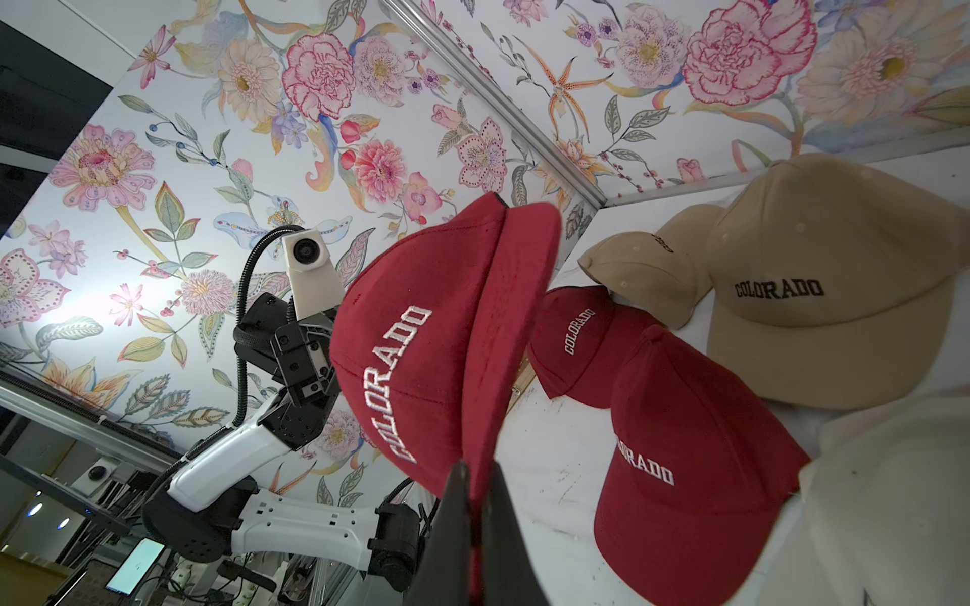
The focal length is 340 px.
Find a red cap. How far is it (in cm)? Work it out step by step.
Pixel: (702, 476)
Edge pixels: (618, 574), (741, 382)
Span in the image = sqrt((741 - 618)^2 + (574 - 382)^2) = 228 px
Physical span: about 20.6 cm
Depth = focal length * physical span / span in the image = 340 * 20.6 / 228 = 30.7 cm
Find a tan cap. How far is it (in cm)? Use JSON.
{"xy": [836, 249], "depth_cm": 30.5}
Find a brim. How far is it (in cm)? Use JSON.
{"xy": [682, 556], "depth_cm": 29.4}
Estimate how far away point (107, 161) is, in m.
0.649
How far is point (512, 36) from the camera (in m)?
0.640
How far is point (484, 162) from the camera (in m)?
0.838
